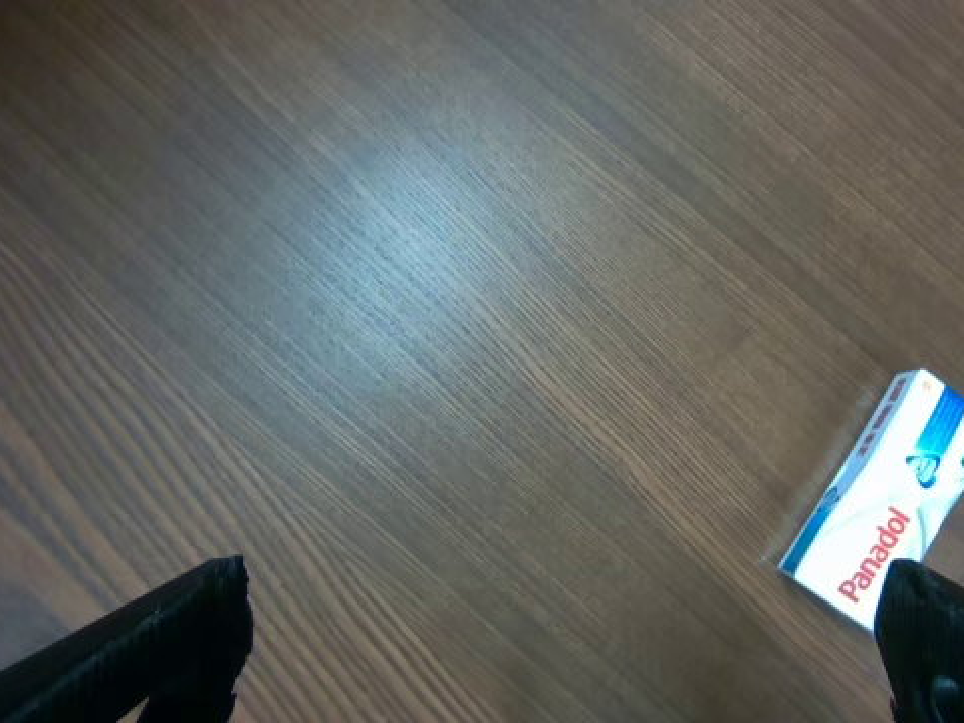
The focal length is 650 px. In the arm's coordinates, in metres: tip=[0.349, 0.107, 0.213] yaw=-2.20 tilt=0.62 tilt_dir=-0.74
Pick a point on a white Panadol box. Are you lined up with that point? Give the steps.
White Panadol box: at (930, 434)
Where the gripper would land if it went straight down: (527, 502)
Offset right in the image: about 0.191 m
Offset up in the image: about 0.034 m
Image right, in the arm's axes = (cos(yaw), sin(yaw)) = (cos(-2.20), sin(-2.20)) = (-0.589, -0.808)
Image up, in the arm's axes = (-sin(yaw), cos(yaw)) = (0.808, -0.589)
Move = offset right * image right + offset up * image up = 0.191 * (-0.589, -0.808) + 0.034 * (0.808, -0.589) = (-0.085, -0.174) m
New position = tip + move = (0.349, 0.107) + (-0.085, -0.174) = (0.264, -0.067) m
Length of the move = sqrt((-0.085)^2 + (-0.174)^2) = 0.194 m
Lined up (within 0.02 m)? 0.194 >= 0.02, so no
